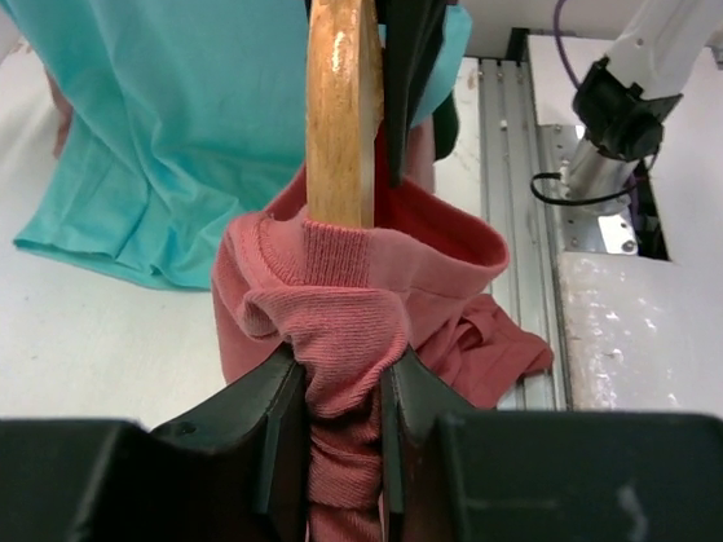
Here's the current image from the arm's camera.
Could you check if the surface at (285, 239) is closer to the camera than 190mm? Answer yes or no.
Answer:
Yes.
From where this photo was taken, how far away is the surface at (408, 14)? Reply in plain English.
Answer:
Depth: 174mm.
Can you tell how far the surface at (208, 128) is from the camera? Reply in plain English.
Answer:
550mm or so.
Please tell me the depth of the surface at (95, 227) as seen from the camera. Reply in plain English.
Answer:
Somewhere near 567mm.
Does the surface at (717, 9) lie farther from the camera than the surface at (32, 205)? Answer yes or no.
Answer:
No.
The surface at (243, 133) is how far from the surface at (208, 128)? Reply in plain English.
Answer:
Estimated: 39mm.
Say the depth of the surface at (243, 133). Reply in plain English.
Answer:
Depth: 548mm.
